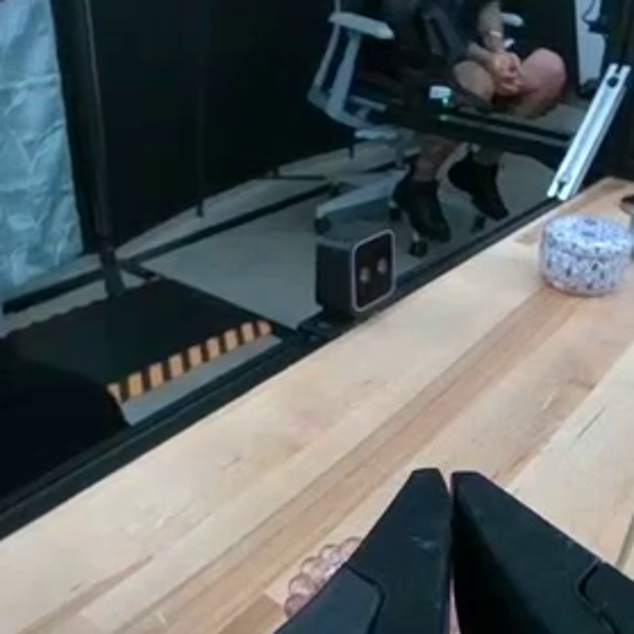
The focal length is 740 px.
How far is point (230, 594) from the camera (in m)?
0.271
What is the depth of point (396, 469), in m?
0.338
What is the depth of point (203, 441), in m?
0.343
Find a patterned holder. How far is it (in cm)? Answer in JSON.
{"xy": [585, 242], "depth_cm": 49.0}
